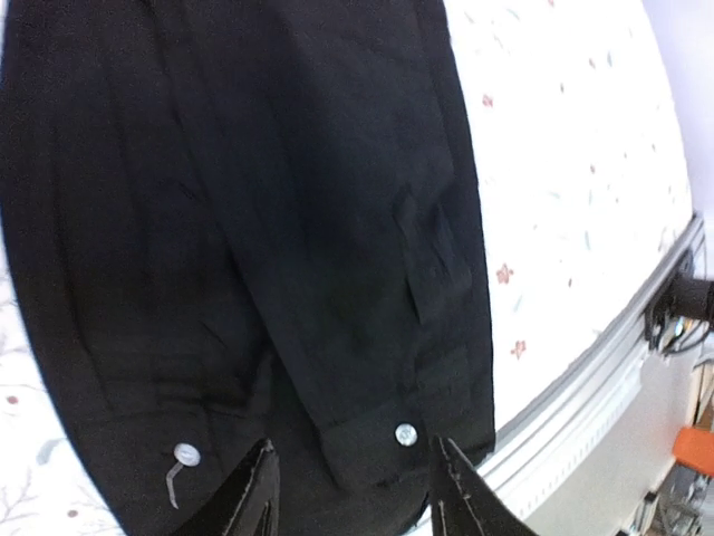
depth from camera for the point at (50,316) 5.4 inches
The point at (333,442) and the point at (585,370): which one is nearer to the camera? The point at (333,442)
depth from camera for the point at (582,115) 11.3 inches
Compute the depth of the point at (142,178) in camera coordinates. 5.9 inches
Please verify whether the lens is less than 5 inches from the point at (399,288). No
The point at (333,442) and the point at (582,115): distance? 13.2 inches
